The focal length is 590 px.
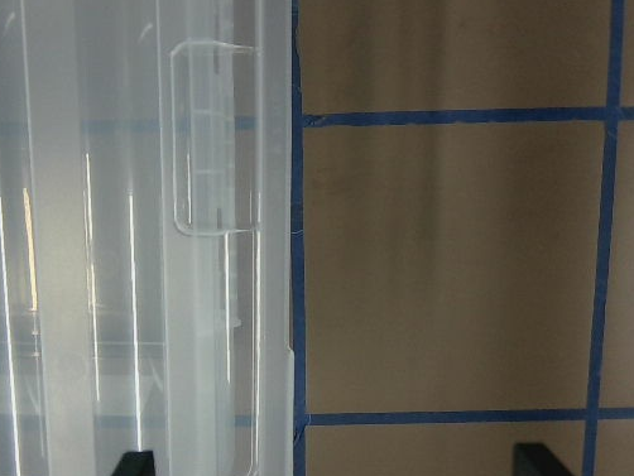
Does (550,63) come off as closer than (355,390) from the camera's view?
Yes

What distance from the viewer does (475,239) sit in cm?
46.3

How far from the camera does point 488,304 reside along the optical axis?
47.1 cm

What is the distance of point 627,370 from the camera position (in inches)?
19.06

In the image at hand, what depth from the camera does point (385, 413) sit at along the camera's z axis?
481 millimetres

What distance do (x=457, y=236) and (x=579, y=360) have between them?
0.143 metres

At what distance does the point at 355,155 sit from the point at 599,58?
0.630 feet

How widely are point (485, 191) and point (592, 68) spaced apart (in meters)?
0.117

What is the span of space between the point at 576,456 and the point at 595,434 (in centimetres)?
2.4

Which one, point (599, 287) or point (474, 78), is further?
point (599, 287)

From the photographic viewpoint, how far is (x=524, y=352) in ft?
1.570

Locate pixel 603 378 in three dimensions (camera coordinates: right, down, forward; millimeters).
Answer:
(231, 114, 484)

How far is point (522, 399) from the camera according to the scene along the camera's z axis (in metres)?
0.484

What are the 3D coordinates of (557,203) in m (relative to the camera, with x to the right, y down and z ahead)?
(0.184, -0.026, 0.461)

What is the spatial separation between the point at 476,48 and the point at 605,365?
0.890 ft

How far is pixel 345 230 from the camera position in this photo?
457 mm

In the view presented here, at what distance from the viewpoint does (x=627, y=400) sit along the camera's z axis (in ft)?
1.602

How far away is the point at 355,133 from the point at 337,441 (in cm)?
25.0

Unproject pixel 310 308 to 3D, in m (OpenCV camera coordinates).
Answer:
(-0.006, 0.056, 0.465)

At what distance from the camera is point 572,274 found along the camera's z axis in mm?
470
